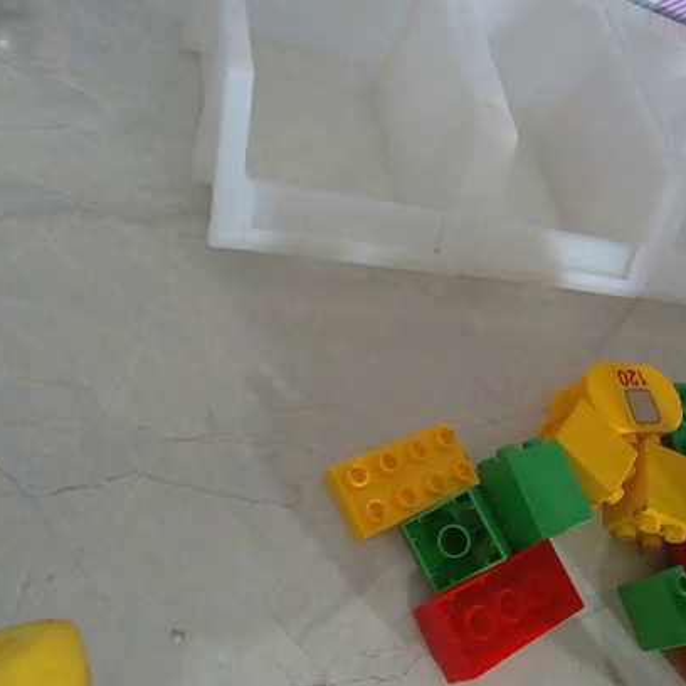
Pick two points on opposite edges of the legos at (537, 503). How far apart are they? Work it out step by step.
Actual size ≈ 4.2 cm
Endpoints: (509, 446), (554, 536)
Size in pixels = sqrt((554 - 509)^2 + (536 - 446)^2) = 101 px
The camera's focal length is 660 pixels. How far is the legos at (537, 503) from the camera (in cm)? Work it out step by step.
Depth = focal length * actual size / size in pixels = 660 * 4.2 / 101 = 27.4 cm
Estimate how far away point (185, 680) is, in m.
0.217
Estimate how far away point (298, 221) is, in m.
0.277
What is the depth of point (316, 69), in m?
0.382
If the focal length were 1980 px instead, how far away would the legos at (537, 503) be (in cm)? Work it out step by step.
Depth = focal length * actual size / size in pixels = 1980 * 4.2 / 101 = 82.3 cm
